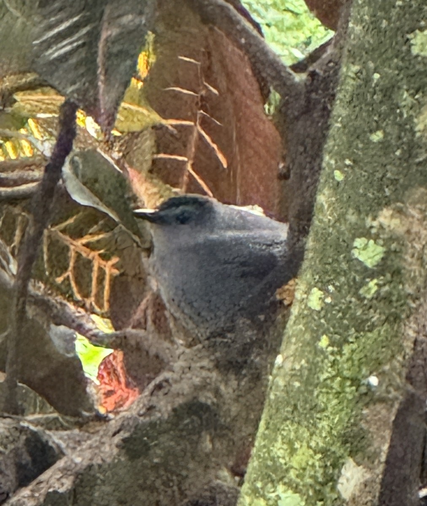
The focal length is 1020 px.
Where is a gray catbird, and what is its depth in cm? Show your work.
Position in the image: (215, 261)
Opposite edges: (134, 211), (274, 290)
Span in pixels = √((274 - 134)² + (290 - 211)²) = 161 px
Physical span ≈ 9.0 cm
Distance from the camera = focal length × physical span / span in pixels = 1020 × 9.0 / 161 = 57.0 cm
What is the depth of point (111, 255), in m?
0.62
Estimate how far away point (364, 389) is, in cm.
48.0
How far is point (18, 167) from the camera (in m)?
0.64
